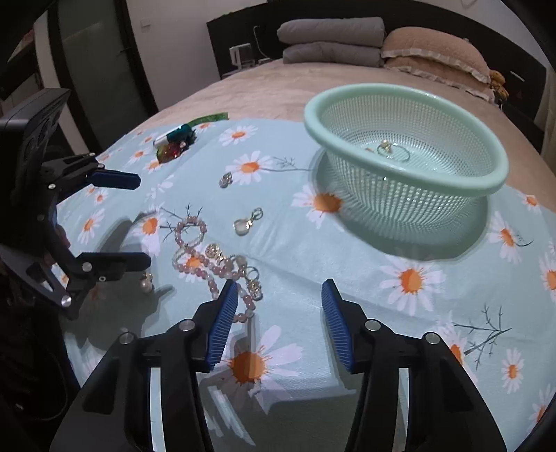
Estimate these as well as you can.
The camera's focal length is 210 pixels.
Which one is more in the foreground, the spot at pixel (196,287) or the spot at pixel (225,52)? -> The spot at pixel (196,287).
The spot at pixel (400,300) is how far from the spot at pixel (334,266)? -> 2.2 inches.
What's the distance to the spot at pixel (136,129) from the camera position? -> 21.8 inches.
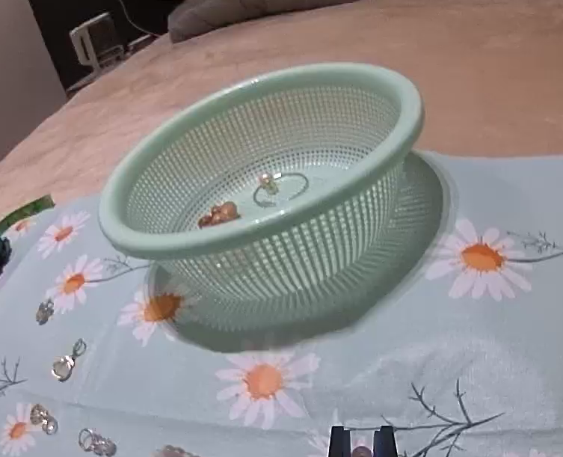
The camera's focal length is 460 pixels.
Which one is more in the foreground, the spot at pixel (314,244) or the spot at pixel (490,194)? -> The spot at pixel (314,244).
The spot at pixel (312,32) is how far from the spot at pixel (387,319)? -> 31.1 inches.
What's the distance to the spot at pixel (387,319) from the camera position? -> 8.8 inches.
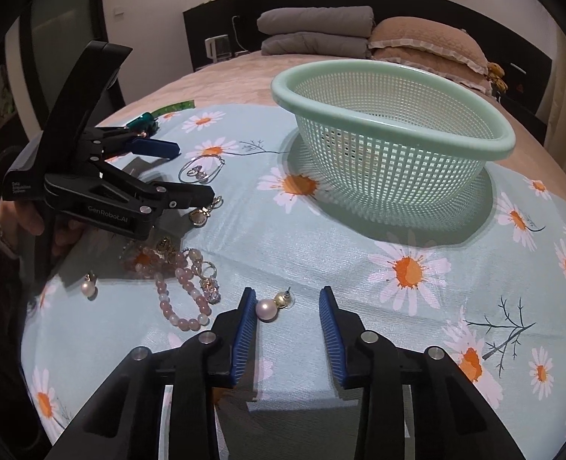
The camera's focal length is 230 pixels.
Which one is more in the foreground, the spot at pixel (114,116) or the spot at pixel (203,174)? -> The spot at pixel (203,174).
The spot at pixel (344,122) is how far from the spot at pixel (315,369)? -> 4.7 inches.
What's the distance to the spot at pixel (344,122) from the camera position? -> 3.9 inches.
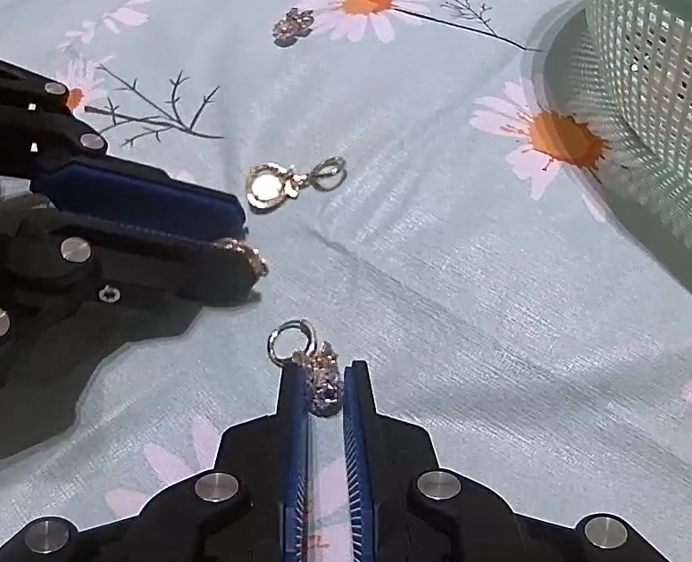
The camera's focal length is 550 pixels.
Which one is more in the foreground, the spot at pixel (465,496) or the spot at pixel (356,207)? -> The spot at pixel (465,496).
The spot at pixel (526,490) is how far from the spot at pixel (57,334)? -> 4.8 inches.
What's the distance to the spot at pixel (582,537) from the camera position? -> 2.6 inches.
